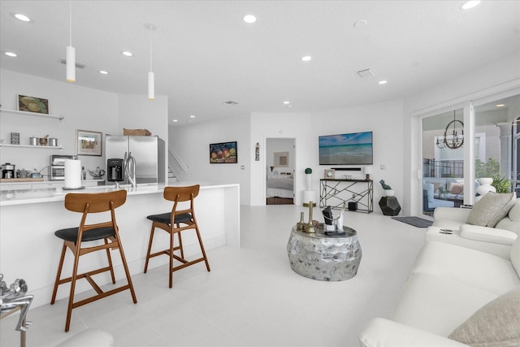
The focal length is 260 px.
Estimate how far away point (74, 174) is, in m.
2.50
